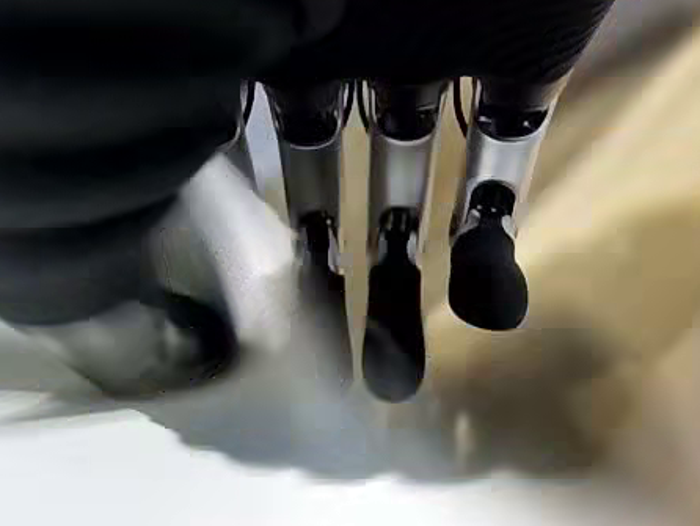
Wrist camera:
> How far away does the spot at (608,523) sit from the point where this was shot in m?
0.147 m
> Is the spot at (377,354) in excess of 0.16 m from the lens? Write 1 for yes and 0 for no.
0
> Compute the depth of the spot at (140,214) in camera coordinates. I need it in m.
0.072 m
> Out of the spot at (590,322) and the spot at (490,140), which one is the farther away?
The spot at (590,322)
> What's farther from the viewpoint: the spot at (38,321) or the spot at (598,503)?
The spot at (598,503)
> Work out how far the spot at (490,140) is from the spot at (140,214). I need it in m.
0.075 m
